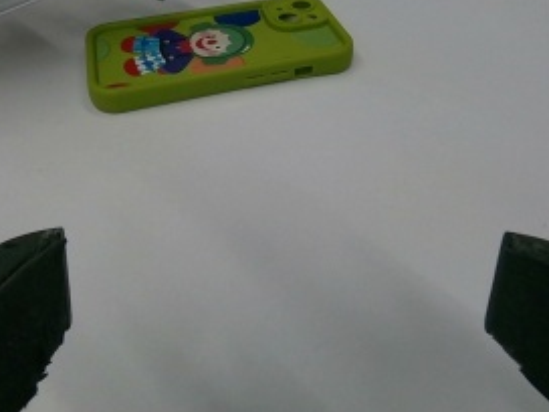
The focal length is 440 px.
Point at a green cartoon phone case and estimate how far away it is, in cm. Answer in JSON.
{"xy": [172, 57], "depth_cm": 25.1}
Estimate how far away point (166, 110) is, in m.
0.239
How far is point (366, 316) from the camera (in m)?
0.159
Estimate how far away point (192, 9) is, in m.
0.309
